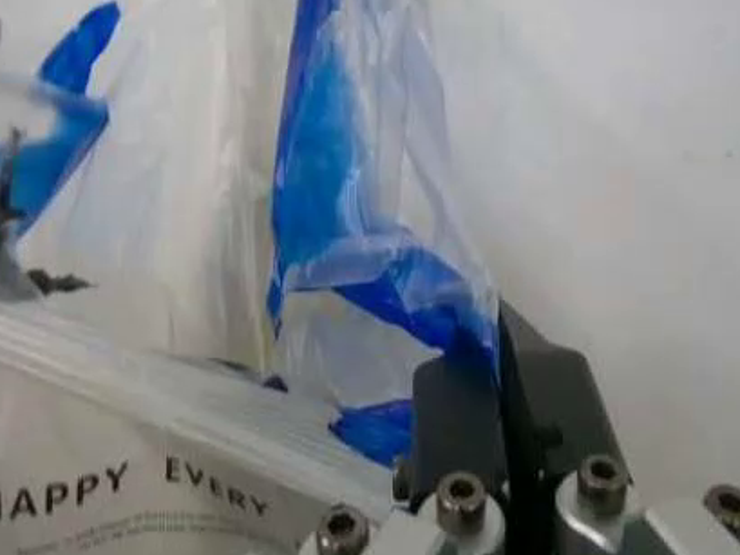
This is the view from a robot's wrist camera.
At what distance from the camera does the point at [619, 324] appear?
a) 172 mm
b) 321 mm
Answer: b) 321 mm
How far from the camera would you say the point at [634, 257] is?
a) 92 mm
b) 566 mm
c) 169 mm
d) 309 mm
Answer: d) 309 mm
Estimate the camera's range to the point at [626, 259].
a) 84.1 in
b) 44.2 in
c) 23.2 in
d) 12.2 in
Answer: d) 12.2 in
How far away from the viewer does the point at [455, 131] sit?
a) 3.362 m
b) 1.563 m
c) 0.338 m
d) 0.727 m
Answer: c) 0.338 m
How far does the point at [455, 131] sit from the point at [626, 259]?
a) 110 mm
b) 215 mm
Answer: a) 110 mm
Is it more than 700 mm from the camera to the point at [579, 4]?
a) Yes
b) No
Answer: b) No
